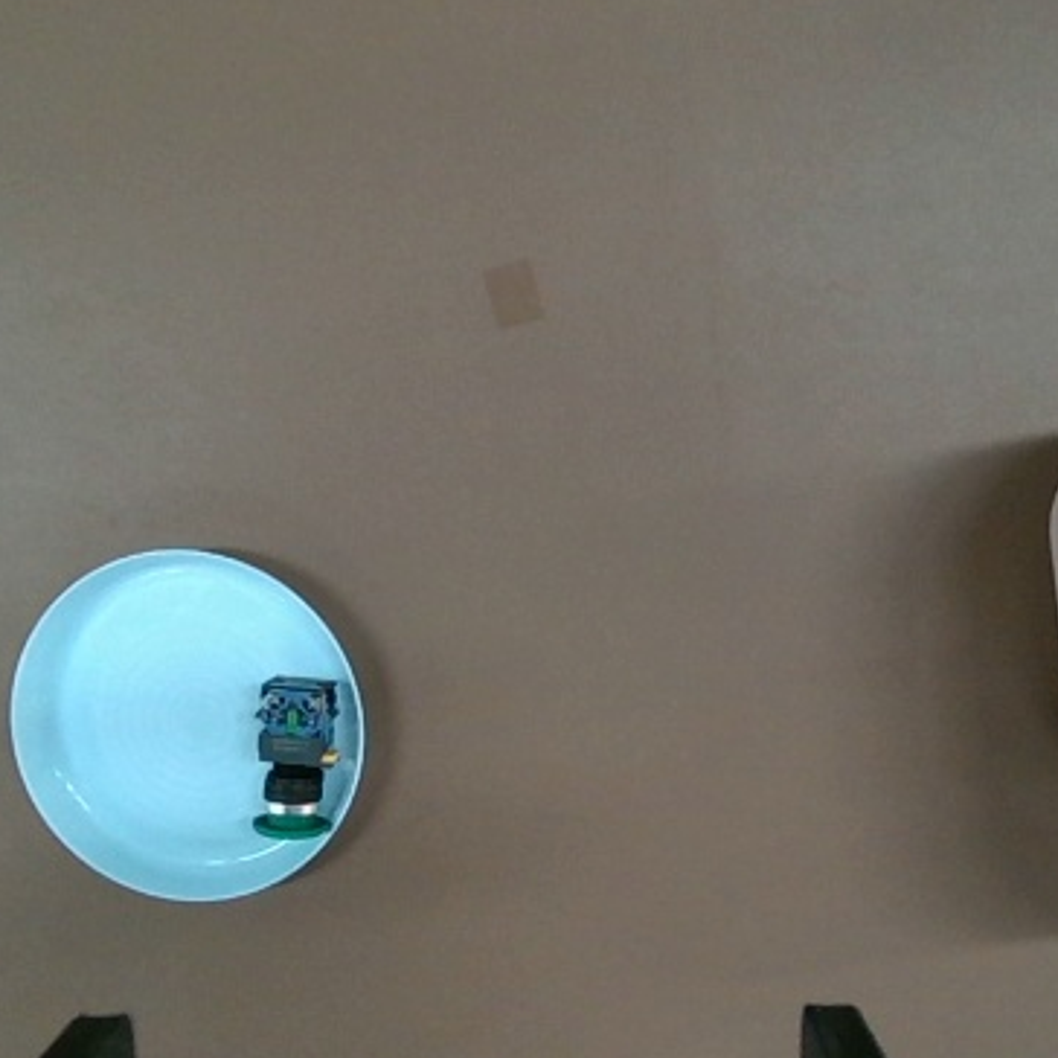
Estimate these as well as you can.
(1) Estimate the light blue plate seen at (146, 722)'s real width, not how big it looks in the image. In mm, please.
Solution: 186 mm
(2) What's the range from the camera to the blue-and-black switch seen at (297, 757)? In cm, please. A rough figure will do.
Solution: 56 cm
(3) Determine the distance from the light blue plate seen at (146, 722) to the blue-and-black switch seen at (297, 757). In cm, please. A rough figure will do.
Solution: 9 cm
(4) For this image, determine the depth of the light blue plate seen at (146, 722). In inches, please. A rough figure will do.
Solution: 23 in
